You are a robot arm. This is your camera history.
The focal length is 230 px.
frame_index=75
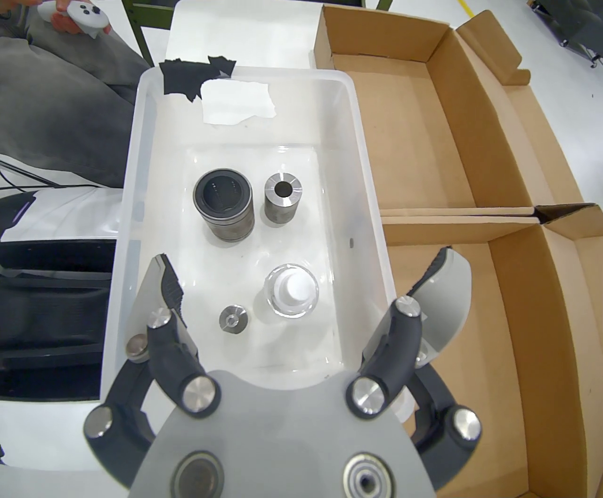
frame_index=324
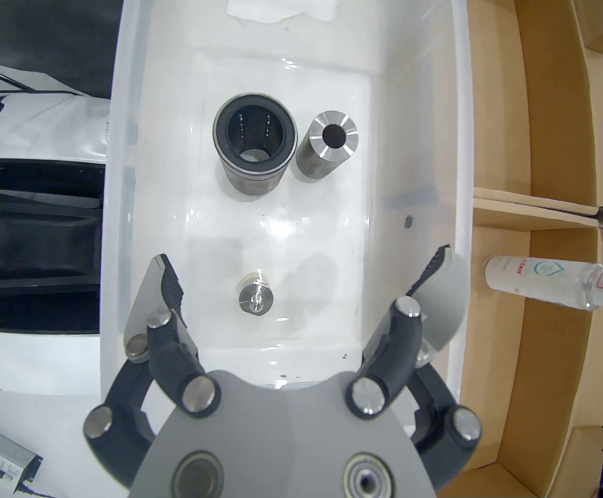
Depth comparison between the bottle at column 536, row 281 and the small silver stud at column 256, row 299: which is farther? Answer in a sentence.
The more distant is the bottle.
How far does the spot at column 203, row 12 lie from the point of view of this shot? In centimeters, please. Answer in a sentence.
That's 16.0 centimeters.
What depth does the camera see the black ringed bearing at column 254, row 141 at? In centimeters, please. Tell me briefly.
18.7 centimeters from the camera.
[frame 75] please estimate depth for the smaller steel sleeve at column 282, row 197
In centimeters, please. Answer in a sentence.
It's 22.4 centimeters away.
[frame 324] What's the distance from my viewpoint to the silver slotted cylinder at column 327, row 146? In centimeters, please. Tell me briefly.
Roughly 16.3 centimeters.
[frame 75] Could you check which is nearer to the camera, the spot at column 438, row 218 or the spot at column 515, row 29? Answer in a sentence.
The spot at column 438, row 218 is closer.
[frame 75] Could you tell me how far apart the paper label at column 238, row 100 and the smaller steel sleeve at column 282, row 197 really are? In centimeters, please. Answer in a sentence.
I get 11.3 centimeters.
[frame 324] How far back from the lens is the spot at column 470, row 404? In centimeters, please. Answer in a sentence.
The spot at column 470, row 404 sits about 24.8 centimeters away.
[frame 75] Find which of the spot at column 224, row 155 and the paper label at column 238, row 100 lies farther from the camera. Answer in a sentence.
The spot at column 224, row 155 sits farther back.
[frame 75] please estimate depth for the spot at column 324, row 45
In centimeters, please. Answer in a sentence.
It's about 29.2 centimeters away.
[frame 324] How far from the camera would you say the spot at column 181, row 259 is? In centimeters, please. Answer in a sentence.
The spot at column 181, row 259 sits about 19.5 centimeters away.
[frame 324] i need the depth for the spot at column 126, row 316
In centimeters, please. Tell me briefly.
Approximately 10.5 centimeters.
